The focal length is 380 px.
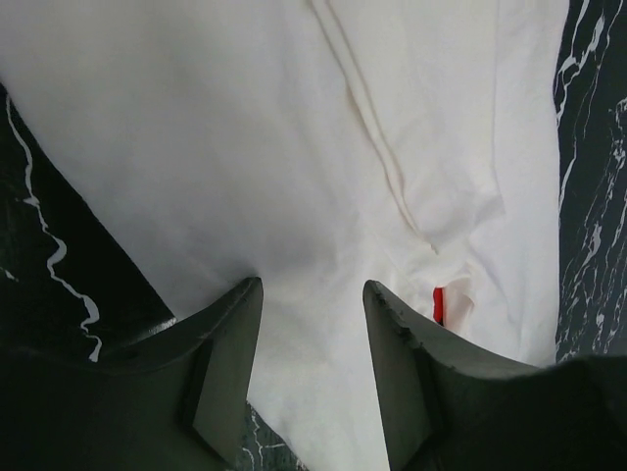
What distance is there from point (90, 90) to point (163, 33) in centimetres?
2.7

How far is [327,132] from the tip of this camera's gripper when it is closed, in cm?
6.2

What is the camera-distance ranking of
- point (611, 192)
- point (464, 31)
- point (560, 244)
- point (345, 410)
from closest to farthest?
point (464, 31) → point (345, 410) → point (560, 244) → point (611, 192)

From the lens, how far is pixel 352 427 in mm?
219

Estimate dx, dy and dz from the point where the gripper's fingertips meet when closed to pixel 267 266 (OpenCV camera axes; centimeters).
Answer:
(-1.7, -0.8, 0.7)

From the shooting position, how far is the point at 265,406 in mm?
180

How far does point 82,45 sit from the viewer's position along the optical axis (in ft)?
0.334

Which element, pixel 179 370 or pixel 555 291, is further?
pixel 555 291

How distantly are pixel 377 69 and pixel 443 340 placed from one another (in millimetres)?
115

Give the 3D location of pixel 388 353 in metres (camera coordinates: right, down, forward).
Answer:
(0.019, 0.030, 0.099)

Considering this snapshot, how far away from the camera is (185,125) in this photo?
0.402 ft

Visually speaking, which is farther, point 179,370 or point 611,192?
point 611,192

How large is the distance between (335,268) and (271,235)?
0.038 meters

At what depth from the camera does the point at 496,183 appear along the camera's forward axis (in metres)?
0.216

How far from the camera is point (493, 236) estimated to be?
0.780 feet

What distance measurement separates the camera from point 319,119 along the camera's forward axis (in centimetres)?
14.8

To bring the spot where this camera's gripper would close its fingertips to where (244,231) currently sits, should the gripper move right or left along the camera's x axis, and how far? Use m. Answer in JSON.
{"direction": "left", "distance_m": 0.025}

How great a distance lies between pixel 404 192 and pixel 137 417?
154 millimetres

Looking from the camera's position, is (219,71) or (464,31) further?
(464,31)

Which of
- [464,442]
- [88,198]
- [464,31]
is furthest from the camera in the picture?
[464,31]

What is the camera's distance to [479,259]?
0.775 feet

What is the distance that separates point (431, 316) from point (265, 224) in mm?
129

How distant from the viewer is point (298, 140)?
146 mm

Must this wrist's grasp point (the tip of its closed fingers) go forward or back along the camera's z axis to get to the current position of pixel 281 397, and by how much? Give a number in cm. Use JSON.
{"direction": "forward", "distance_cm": 3.4}

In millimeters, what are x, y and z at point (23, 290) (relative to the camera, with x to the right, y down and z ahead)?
(-86, 15, 112)

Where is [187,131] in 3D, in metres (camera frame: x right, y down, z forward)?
(-0.041, -0.035, 0.123)

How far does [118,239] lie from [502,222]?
0.215 m
